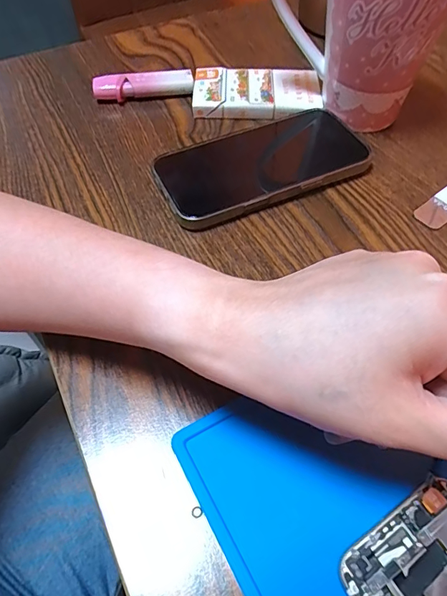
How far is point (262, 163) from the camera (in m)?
0.311
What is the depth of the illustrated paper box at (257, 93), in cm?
36.3
